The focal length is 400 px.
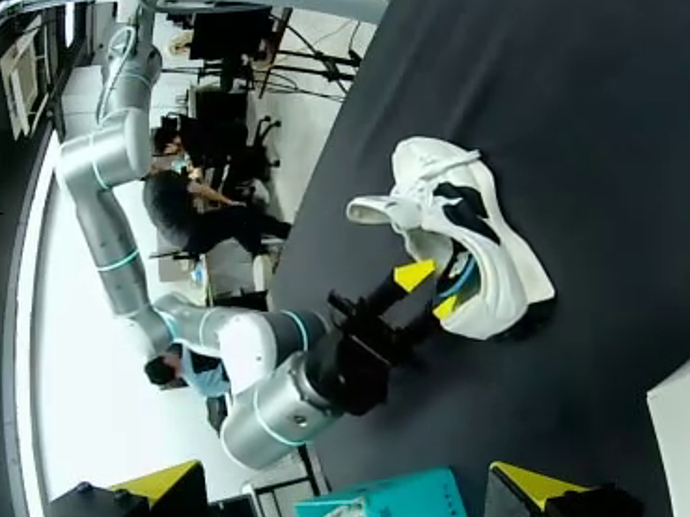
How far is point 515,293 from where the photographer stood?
371 millimetres

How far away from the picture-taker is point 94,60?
202.75 inches

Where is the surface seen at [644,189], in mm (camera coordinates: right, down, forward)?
(261, -73, 271)

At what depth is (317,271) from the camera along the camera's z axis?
0.921 m

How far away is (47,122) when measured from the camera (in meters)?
3.682

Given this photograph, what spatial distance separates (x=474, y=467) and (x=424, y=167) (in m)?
0.401

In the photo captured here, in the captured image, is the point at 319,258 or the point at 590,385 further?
the point at 319,258

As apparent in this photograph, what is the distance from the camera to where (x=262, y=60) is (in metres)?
1.369

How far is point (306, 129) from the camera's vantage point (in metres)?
2.963

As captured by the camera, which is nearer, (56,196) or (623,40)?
(623,40)

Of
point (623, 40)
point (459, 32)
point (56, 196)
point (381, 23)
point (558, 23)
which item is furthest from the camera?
point (56, 196)

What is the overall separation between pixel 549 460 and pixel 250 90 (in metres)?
4.931

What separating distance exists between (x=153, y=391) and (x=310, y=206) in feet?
9.451

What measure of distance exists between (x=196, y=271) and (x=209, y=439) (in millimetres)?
1510

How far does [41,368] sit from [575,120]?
3922 mm

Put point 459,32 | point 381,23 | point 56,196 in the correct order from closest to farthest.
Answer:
point 459,32 < point 381,23 < point 56,196

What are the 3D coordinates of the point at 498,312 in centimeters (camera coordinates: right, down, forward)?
(15.0, 4.9, 36.0)

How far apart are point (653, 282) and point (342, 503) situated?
0.503 m

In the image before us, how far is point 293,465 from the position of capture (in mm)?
3090

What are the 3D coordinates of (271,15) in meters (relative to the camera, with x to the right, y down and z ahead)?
(-0.253, -0.869, 1.187)

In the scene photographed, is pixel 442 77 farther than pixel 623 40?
Yes

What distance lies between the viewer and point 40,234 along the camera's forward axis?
122.92 inches

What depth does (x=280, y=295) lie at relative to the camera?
118.8 centimetres
